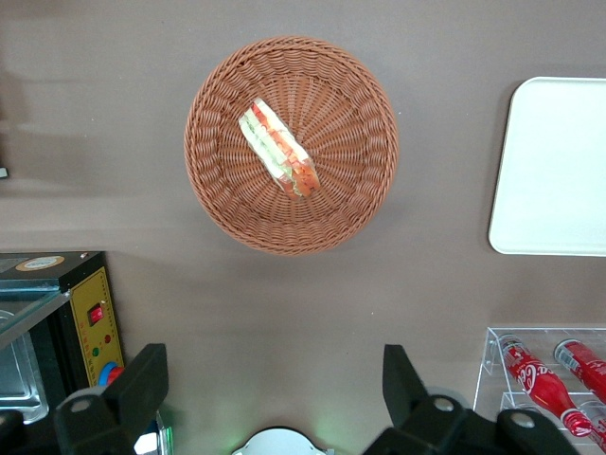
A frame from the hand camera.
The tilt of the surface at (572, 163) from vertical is 89 deg.
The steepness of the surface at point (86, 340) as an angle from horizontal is 89 deg.
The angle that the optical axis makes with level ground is 74 deg.
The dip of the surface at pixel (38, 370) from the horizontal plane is 6 deg.
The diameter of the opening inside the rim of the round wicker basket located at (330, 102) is 275 millimeters.
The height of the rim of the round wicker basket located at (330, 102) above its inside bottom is 47 millimeters.
